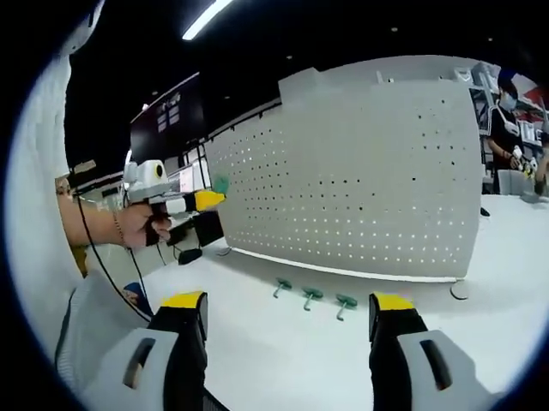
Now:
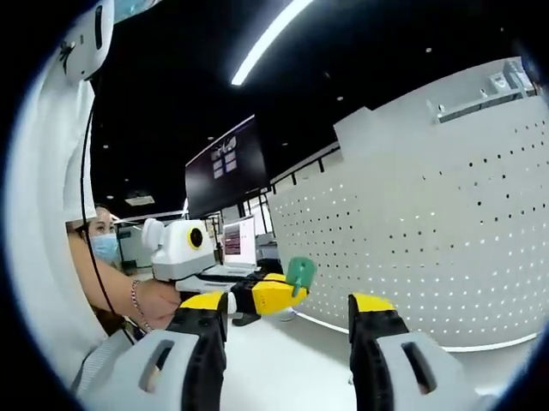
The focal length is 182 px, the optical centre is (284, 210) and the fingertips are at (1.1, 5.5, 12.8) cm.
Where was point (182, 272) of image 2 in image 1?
[152, 193]
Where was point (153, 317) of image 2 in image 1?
[133, 231]
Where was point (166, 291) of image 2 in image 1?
[142, 208]
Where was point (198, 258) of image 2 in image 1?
[161, 184]
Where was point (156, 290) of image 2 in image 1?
[134, 210]
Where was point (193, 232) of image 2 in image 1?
[158, 167]
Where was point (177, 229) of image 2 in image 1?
[148, 165]
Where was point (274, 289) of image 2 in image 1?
[207, 193]
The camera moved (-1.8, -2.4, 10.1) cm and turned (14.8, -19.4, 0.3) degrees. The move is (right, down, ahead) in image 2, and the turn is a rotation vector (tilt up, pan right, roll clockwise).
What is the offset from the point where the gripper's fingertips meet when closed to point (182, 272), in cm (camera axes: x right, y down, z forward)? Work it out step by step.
Match in image 1: (152, 193)
Lens distortion: too large to triangulate
Depth by eye: about 16.2 cm
Right of the camera: about -10.9 cm
Down from the camera: about 6.6 cm
From the fingertips = (right, down, depth) - fingertips = (-10.9, 6.6, 16.2) - (1.1, 5.5, 12.8) = (-12.0, 1.1, 3.4) cm
Is that point where the fingertips would close? no
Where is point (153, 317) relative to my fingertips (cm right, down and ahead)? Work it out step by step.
Match in image 1: (133, 231)
Lens distortion: too large to triangulate
Depth by eye: about 14.6 cm
Right of the camera: about -15.9 cm
Down from the camera: about 12.9 cm
From the fingertips = (right, down, depth) - fingertips = (-15.9, 12.9, 14.6) - (1.1, 5.5, 12.8) = (-17.0, 7.4, 1.8) cm
Is that point where the fingertips would close? no
